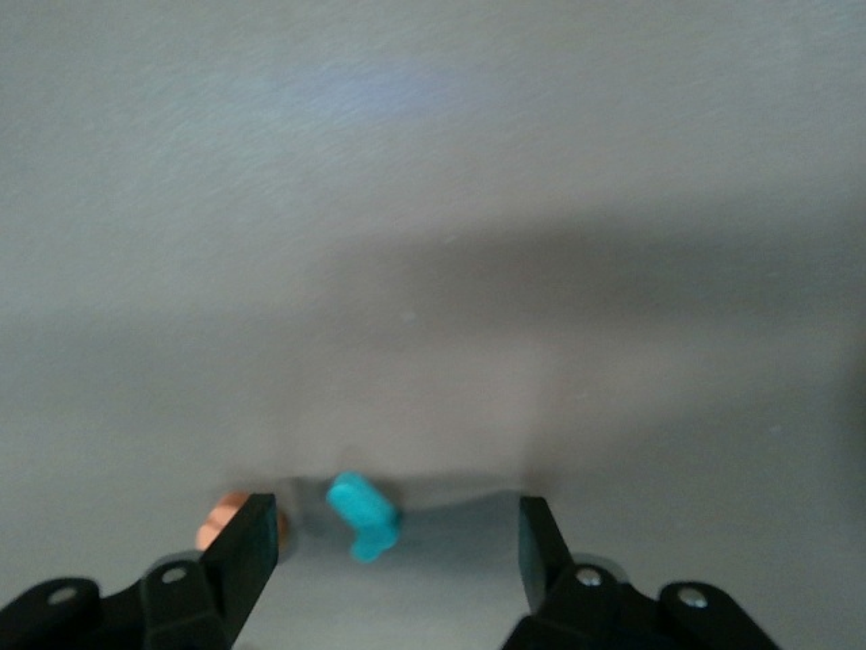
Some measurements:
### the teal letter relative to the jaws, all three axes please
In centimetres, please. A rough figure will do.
1 left; 1 up; 1 back

